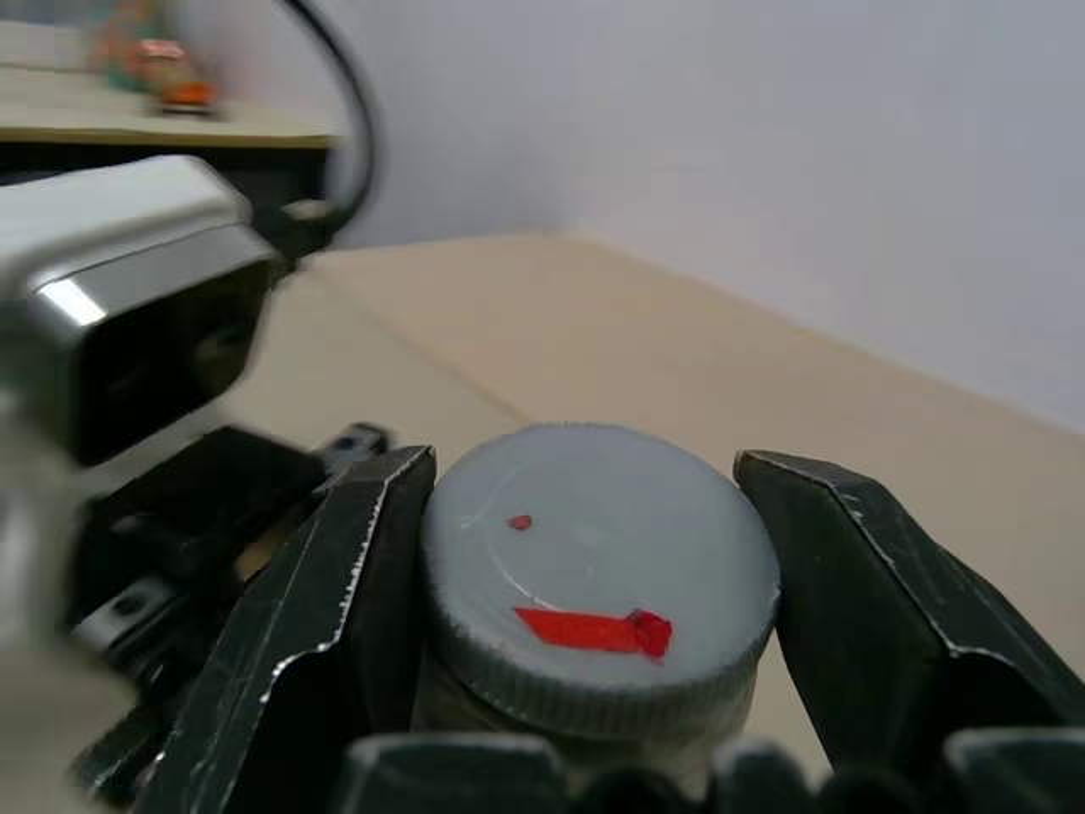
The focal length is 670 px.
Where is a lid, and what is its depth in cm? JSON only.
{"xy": [600, 567], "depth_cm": 8.0}
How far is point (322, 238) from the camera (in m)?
0.164
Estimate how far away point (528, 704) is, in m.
0.070
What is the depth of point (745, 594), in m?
0.079
